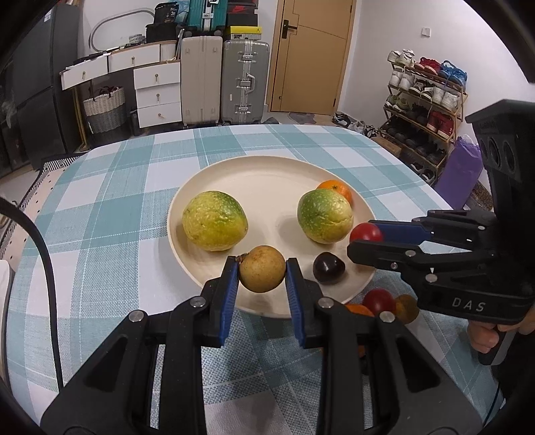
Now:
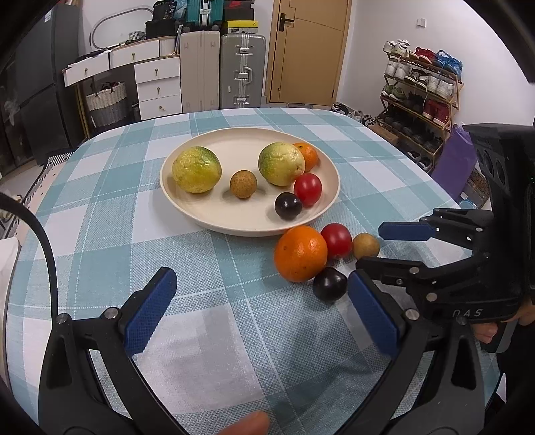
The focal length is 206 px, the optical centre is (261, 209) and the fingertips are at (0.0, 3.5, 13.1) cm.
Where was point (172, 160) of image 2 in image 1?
[182, 204]
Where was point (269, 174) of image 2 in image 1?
[312, 233]
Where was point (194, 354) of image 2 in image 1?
out of view
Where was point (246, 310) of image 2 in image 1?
[289, 393]
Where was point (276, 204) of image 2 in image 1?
[314, 266]
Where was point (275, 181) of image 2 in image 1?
[316, 239]
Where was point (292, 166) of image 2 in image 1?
[340, 223]
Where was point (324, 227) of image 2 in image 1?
[367, 294]
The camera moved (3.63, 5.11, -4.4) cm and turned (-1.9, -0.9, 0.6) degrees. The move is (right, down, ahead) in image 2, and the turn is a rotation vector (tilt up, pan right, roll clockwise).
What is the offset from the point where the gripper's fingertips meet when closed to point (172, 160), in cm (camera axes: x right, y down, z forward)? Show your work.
Match in image 1: (182, 204)
Lens distortion: too large to triangulate
Estimated depth ≈ 25.3 cm
Right of the camera ≈ -12.1 cm
Down from the camera ≈ -6.7 cm
Offset = (right, down, depth) - fingertips = (-12.1, -6.7, 25.3) - (0.0, 3.5, 13.1) = (-12.1, -10.2, 12.2) cm
Would the fingertips close on that exact spot? no
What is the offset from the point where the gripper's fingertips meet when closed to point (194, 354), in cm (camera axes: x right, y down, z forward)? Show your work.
Match in image 1: out of view, so can't triangulate
Estimated depth ≈ 11.9 cm
Right of the camera ≈ -5.1 cm
Down from the camera ≈ 10.8 cm
Offset = (right, down, depth) - fingertips = (-5.1, 10.8, 11.9) - (0.0, 3.5, 13.1) = (-5.1, 7.3, -1.2) cm
Would the fingertips close on that exact spot? no
